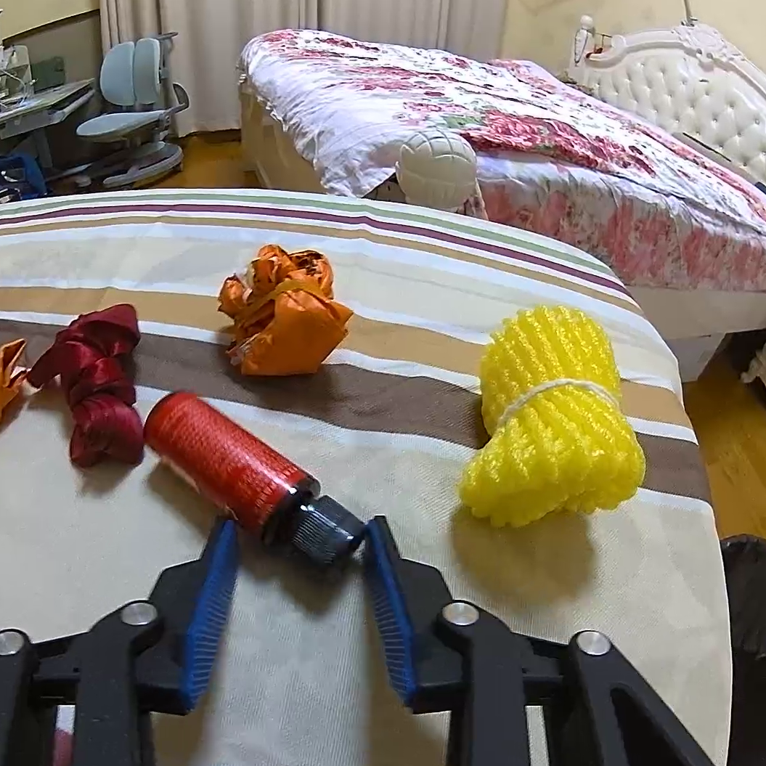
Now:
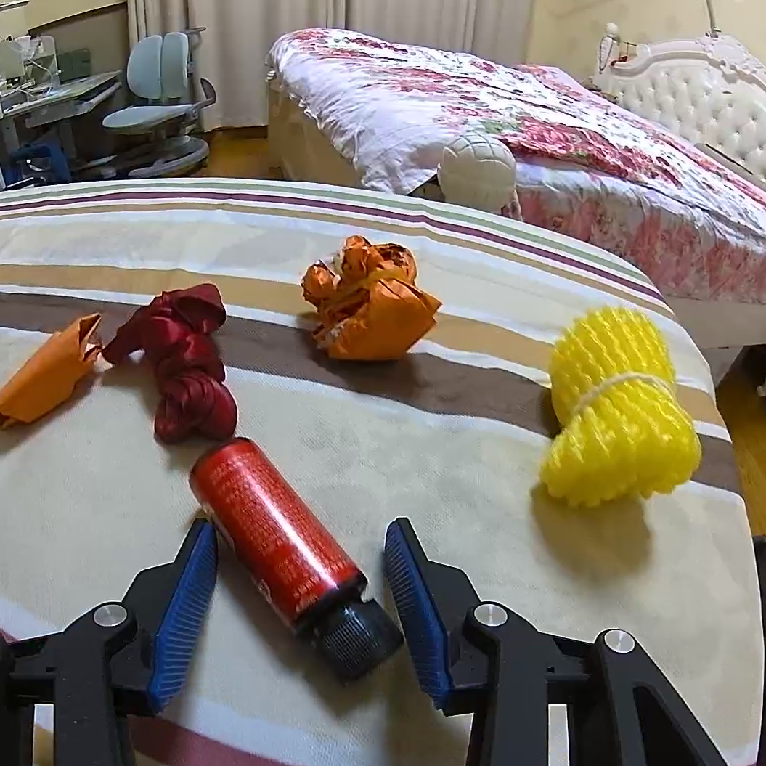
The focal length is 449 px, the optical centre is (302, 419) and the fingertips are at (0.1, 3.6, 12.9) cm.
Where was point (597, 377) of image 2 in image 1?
[525, 385]
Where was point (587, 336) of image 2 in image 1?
[515, 340]
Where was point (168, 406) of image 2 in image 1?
[77, 432]
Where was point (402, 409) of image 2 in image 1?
[314, 426]
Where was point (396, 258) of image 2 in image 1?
[310, 267]
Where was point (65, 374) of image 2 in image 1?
out of view
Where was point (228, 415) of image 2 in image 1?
[134, 438]
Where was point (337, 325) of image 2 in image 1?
[248, 340]
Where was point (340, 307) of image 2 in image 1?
[253, 321]
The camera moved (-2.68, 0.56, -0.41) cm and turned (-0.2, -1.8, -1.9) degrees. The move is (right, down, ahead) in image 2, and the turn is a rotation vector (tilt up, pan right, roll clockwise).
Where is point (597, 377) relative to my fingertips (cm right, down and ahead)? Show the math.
Match in image 1: (525, 385)
Lens distortion: too large to triangulate
Depth ≈ 12.1 cm
Right of the camera ≈ 9.5 cm
Down from the camera ≈ -1.3 cm
From the fingertips = (right, down, depth) - fingertips = (9.5, -1.3, 12.1) - (0.1, 3.6, 12.9) = (9.4, -4.9, -0.8) cm
Would the fingertips close on that exact spot? no
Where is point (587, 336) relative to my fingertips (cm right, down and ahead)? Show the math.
Match in image 1: (515, 340)
Lens distortion: too large to triangulate
Depth ≈ 13.1 cm
Right of the camera ≈ 9.9 cm
Down from the camera ≈ -2.9 cm
From the fingertips = (right, down, depth) - fingertips = (9.9, -2.9, 13.1) - (0.1, 3.6, 12.9) = (9.8, -6.5, 0.2) cm
Would the fingertips close on that exact spot? no
